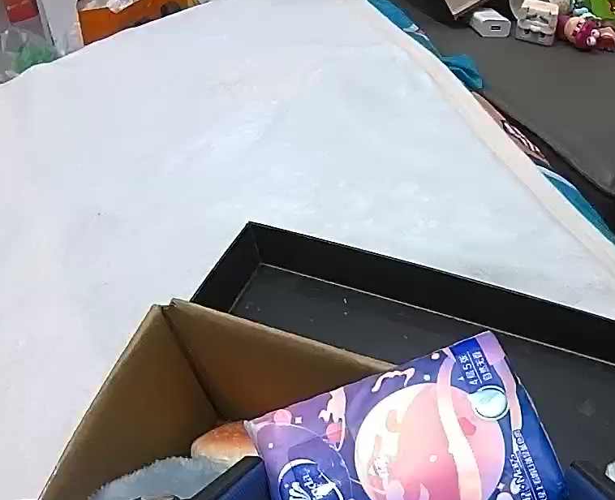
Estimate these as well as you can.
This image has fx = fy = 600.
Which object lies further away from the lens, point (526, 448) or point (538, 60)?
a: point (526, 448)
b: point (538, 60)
b
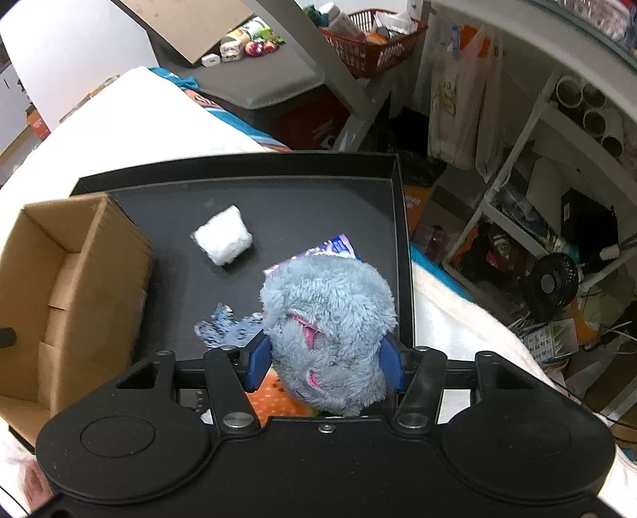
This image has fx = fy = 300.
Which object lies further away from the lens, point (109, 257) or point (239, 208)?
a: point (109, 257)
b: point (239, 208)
b
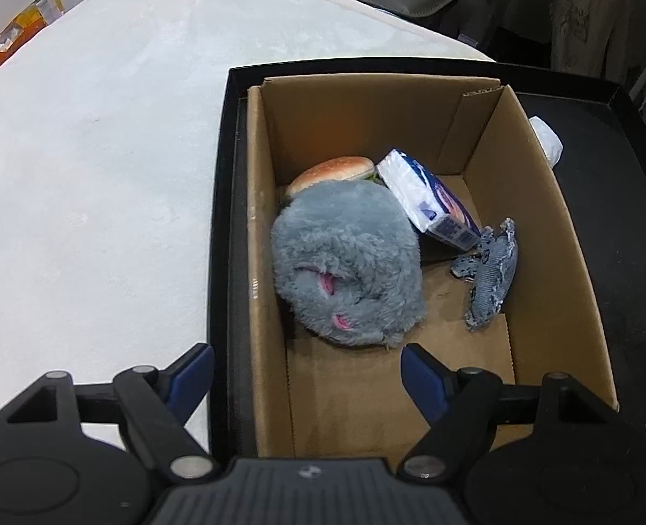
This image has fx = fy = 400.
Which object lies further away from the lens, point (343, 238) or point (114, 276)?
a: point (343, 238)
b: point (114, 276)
b
